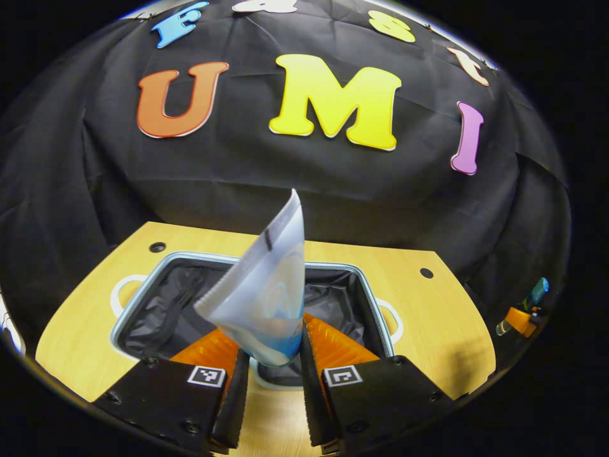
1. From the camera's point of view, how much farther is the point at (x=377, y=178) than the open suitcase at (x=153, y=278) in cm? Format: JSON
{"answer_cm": 22.8}
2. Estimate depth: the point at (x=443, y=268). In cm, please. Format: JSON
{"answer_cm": 56.0}
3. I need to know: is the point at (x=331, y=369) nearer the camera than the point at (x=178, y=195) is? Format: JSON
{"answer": true}
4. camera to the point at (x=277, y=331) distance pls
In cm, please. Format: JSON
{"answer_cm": 7.9}
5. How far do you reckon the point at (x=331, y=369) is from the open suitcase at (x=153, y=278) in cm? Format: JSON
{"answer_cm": 35.9}
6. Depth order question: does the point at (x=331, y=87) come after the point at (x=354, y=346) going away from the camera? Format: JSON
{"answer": true}
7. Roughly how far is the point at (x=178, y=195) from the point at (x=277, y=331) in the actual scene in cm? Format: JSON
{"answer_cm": 58.3}
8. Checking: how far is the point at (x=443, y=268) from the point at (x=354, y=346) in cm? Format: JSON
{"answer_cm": 65.5}
